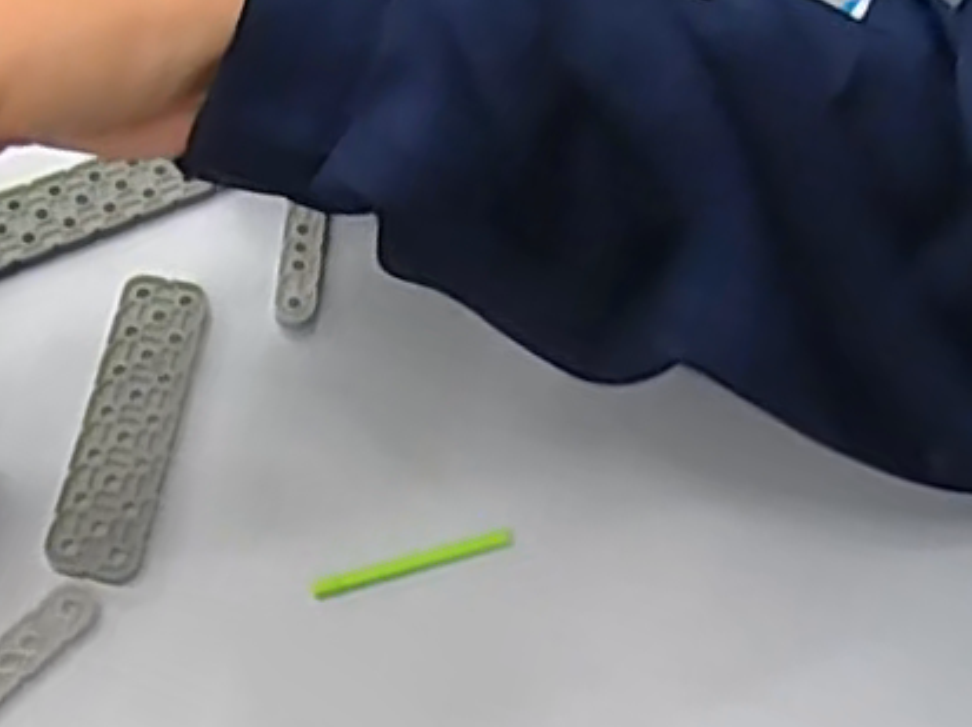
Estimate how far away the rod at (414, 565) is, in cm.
35.7
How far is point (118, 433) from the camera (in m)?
0.364
